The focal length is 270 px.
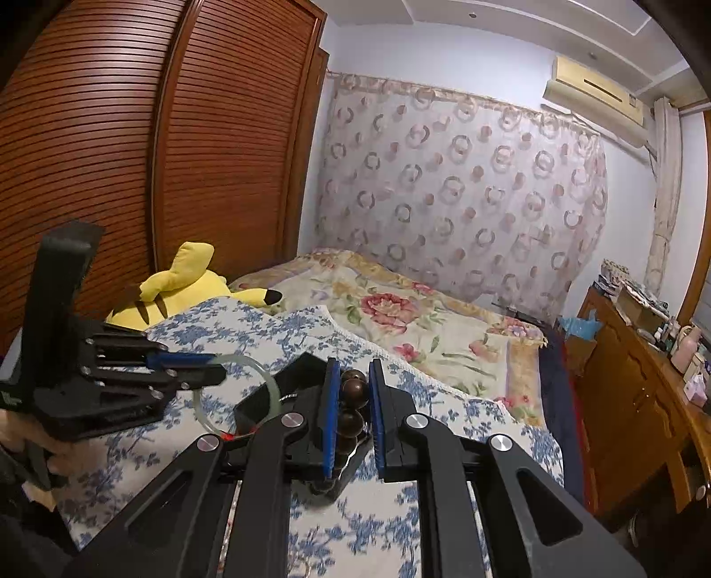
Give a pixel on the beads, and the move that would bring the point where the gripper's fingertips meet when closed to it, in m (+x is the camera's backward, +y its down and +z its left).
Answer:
(354, 391), offset (0.024, 0.000, 0.001)

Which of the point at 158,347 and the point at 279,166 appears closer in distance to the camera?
the point at 158,347

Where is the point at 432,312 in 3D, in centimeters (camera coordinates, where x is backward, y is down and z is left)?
(-121.3, 5.9, -35.6)

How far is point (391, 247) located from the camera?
84.82 inches

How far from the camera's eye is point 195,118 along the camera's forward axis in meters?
0.657

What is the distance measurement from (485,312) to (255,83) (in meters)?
1.499

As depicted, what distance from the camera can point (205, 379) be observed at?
173 mm

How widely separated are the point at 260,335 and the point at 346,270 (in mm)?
976

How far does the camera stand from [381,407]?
87 millimetres

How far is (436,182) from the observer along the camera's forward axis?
182.4 centimetres

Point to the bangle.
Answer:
(272, 387)

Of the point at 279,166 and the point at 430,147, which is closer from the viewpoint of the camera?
the point at 279,166

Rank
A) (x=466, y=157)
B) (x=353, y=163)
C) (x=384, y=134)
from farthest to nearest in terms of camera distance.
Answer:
(x=353, y=163) > (x=384, y=134) > (x=466, y=157)

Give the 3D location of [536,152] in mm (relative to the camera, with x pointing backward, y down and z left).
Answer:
(-1409, -1039, -1285)

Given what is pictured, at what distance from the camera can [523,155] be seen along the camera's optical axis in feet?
4.803

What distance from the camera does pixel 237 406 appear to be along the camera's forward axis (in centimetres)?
24.1

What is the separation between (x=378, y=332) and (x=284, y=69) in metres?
1.226

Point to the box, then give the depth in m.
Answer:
[307,367], 0.336 m

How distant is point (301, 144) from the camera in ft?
4.074

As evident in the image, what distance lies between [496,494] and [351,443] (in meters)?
0.076
